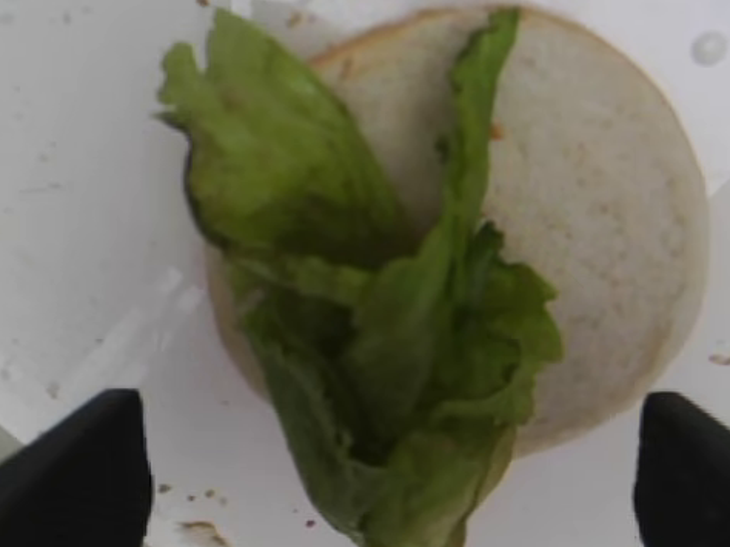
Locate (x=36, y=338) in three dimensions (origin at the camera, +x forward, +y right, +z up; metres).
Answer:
(0.174, -0.074, -0.014)

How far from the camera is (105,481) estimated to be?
0.348 ft

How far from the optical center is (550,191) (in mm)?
134

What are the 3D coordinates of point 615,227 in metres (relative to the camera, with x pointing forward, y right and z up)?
(0.135, 0.045, 0.008)

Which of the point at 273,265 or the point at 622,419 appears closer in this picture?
the point at 273,265

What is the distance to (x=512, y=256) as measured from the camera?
14.0cm

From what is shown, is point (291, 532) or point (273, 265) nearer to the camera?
point (273, 265)

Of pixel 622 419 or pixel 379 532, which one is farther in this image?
pixel 622 419

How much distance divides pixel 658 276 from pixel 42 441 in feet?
0.34

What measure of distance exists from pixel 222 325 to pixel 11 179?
0.175ft

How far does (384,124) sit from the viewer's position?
0.13 meters

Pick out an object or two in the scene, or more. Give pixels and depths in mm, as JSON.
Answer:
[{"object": "green lettuce", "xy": [361, 313], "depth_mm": 119}]

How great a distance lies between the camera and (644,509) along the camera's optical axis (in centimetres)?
11.7

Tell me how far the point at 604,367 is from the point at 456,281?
44mm

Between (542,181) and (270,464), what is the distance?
96mm

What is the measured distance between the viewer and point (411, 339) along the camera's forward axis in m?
0.12

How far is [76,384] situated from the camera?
7.02 inches

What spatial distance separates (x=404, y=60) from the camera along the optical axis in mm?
128
